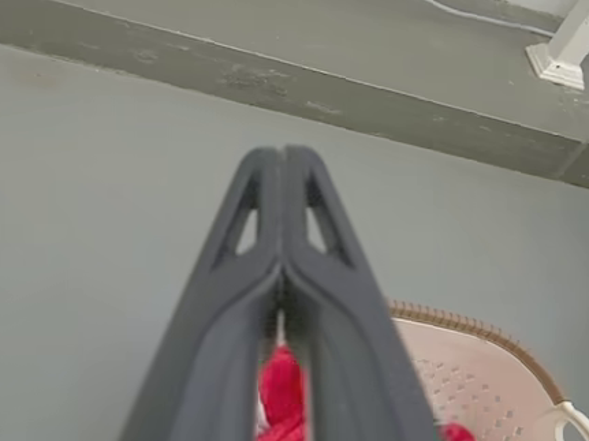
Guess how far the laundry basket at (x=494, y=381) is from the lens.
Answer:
That's 0.529 metres.
